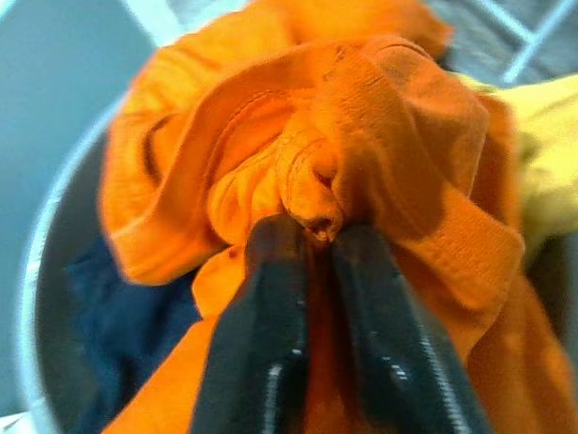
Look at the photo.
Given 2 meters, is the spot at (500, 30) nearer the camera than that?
yes

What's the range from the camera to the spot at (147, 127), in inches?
Close to 6.2 inches.

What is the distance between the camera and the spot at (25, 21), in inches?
10.5 inches.

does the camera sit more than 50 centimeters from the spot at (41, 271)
no

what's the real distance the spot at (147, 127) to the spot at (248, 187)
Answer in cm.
Roughly 7.2 centimeters in a straight line.

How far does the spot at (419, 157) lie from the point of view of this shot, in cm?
Close to 9.1 centimeters.

